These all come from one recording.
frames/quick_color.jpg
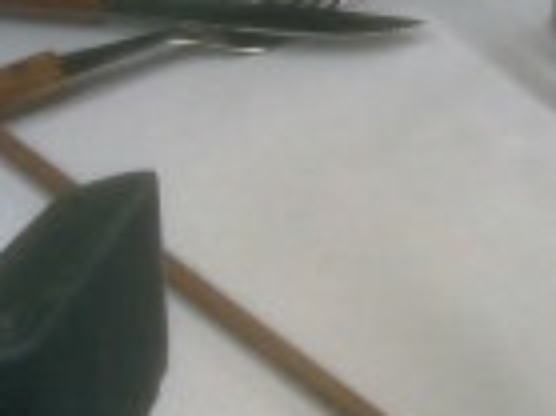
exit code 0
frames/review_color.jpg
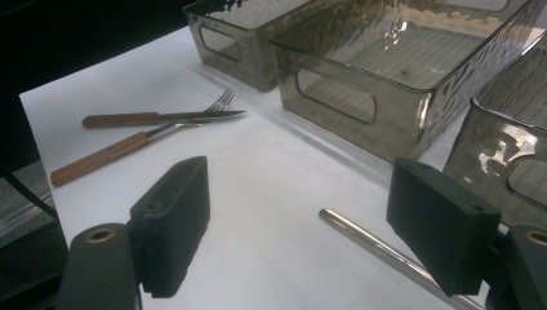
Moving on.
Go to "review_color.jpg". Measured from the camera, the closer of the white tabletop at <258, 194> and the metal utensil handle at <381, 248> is the metal utensil handle.
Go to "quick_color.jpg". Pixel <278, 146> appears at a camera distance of 248 mm.
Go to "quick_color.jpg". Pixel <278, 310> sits 215 mm from the camera.
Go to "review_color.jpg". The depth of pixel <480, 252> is 68 mm.
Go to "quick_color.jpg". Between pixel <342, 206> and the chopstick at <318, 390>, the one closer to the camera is the chopstick at <318, 390>.
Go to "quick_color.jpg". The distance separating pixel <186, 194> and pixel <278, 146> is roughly 29 mm.
